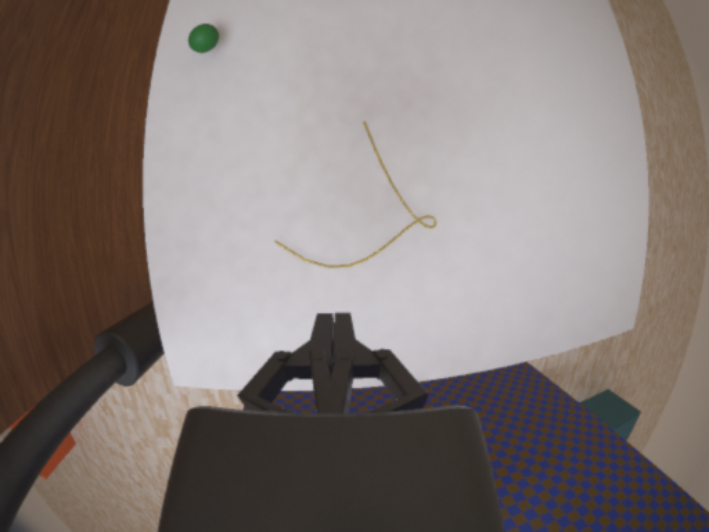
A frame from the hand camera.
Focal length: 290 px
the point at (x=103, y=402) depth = 1.223m
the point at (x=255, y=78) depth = 0.283m
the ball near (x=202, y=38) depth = 0.233m
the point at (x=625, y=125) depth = 0.342m
